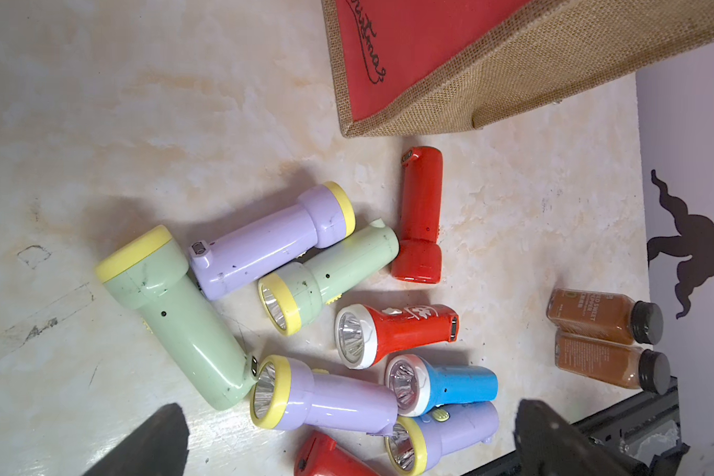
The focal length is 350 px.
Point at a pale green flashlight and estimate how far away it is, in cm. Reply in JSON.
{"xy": [300, 287], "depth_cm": 25.0}
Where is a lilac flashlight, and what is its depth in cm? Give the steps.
Location: (248, 252)
Edges: (195, 275), (350, 203)
Size in pixels = sqrt((350 - 195)**2 + (275 - 203)**2) = 171 px
Real size ~ 12.0 cm
Depth = focal length * real size / size in pixels = 350 * 12.0 / 171 = 24.6 cm
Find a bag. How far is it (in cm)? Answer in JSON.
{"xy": [482, 22], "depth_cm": 19.8}
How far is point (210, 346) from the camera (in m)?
0.227
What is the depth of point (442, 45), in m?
0.223
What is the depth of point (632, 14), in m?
0.234
